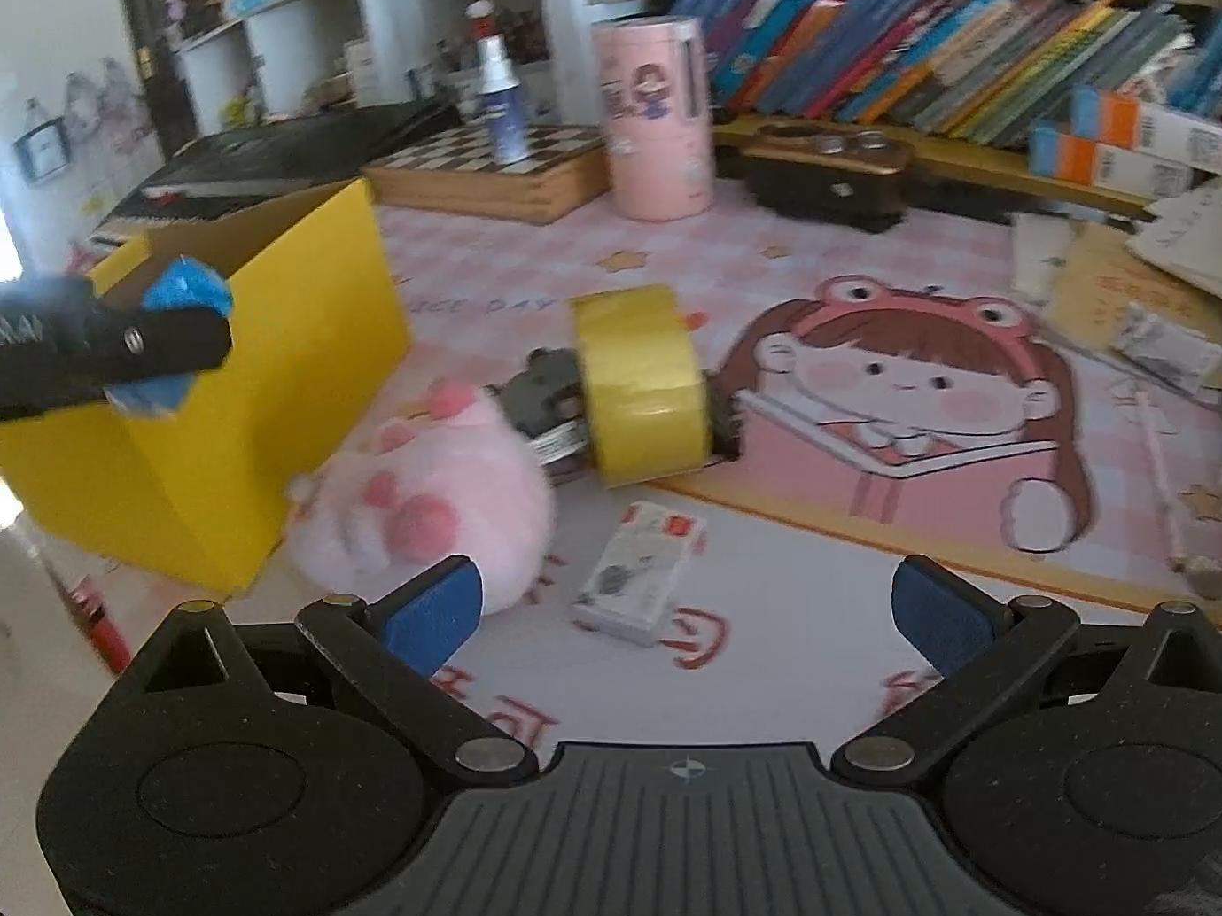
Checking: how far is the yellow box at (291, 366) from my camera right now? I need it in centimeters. It's 29.8 centimeters away.
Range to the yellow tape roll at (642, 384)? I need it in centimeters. The camera is 24.9 centimeters from the yellow tape roll at (642, 384).
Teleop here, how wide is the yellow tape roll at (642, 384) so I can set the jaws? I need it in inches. 1.8 inches or so.
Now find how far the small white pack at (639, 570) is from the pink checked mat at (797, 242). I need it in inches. Close to 12.7 inches.
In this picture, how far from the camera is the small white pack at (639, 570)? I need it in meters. Its depth is about 0.243 meters.
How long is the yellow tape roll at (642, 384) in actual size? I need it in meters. Around 0.079 meters, longest side.
